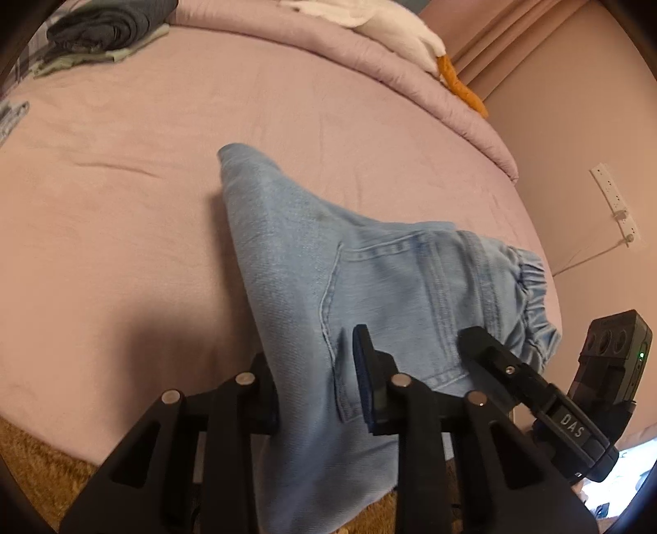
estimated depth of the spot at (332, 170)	253 millimeters
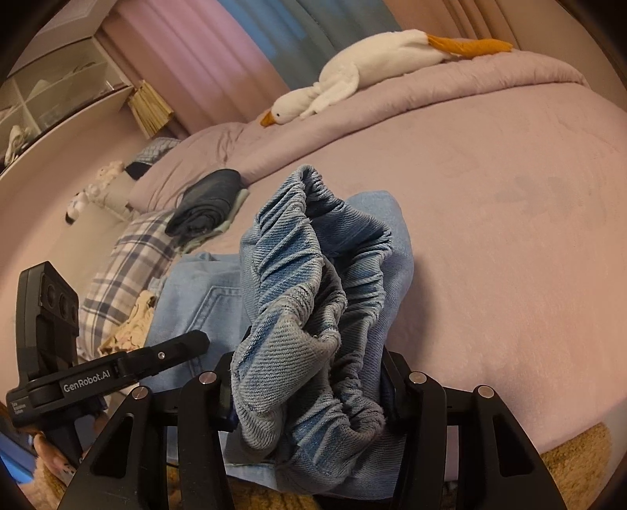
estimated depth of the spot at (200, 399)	63 millimeters
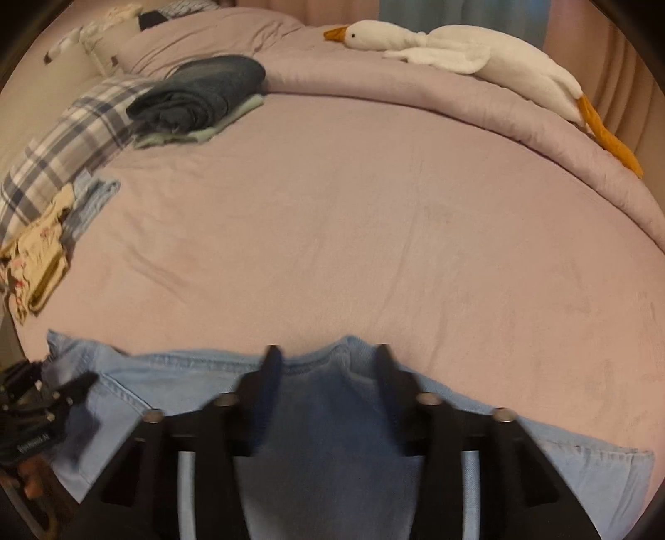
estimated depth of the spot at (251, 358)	154 millimeters
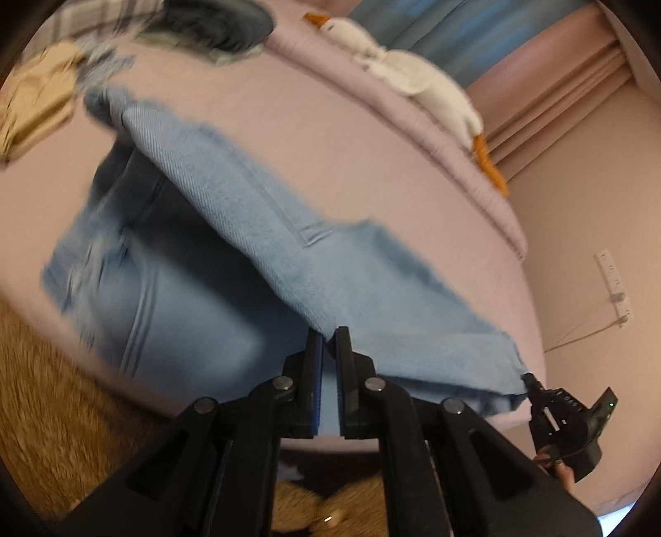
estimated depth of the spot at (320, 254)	178 millimeters
